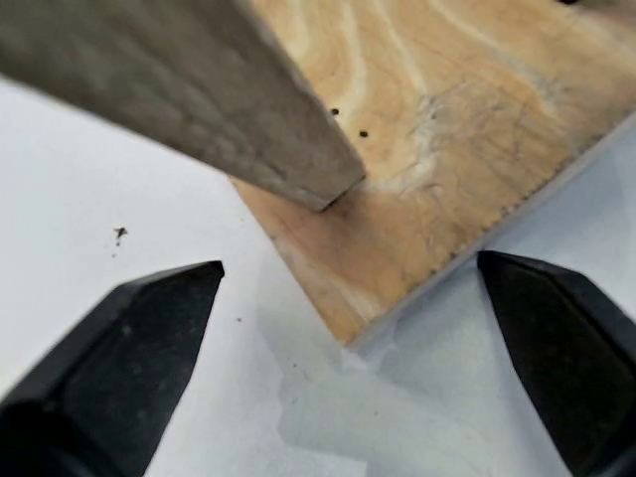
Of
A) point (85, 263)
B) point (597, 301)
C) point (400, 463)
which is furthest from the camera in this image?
point (85, 263)

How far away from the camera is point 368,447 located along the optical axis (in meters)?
0.09

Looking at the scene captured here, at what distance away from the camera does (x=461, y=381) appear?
0.09 meters

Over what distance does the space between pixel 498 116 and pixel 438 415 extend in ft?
0.30

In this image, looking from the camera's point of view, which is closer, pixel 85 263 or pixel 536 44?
pixel 536 44

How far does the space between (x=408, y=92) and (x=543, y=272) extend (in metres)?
0.07

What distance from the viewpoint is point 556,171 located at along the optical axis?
8.2 cm

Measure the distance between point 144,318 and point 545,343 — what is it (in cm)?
8.9

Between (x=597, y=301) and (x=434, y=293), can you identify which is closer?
(x=597, y=301)

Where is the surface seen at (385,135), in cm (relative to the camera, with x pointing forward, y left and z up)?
(9.1, -1.7, 3.6)

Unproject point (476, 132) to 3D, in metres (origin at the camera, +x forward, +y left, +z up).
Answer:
(0.090, -0.044, 0.037)

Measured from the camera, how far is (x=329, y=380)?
100mm

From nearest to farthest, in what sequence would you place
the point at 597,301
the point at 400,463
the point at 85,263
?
the point at 597,301
the point at 400,463
the point at 85,263

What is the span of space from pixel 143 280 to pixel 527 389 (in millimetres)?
95

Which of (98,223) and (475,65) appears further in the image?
(98,223)

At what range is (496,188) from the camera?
8.4 centimetres

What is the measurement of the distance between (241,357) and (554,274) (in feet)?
0.32

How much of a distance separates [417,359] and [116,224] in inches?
5.69

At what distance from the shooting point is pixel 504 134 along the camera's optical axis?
0.286 feet

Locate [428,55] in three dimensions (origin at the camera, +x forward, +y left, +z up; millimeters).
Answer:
(102, -34, 68)

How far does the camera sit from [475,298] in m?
0.10

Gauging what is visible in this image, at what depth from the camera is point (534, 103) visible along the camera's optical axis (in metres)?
0.09

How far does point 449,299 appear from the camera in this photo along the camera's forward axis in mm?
97
